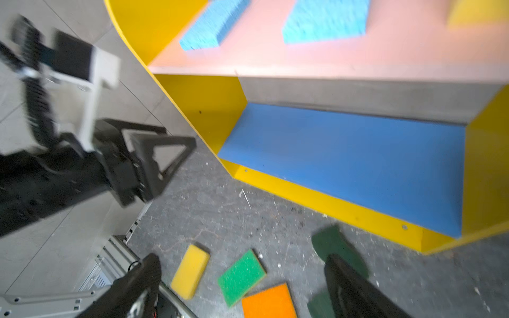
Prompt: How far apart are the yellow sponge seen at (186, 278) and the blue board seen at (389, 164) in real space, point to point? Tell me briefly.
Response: Around 54.7 cm, point to point.

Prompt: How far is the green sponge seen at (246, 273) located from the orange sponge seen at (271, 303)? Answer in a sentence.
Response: It's about 8.0 cm.

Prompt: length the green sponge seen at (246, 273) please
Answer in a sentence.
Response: That's around 11.5 cm.

